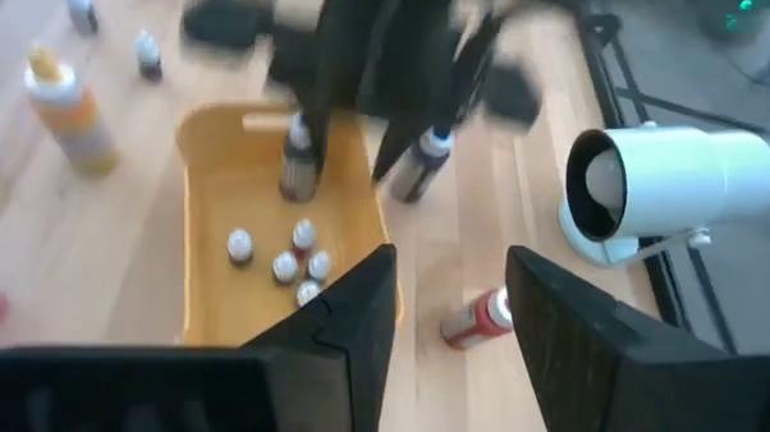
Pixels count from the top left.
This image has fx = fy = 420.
gap between jaw tips and the bottle at 64,104? In mm, please. Roughly is fine. About 308 mm.
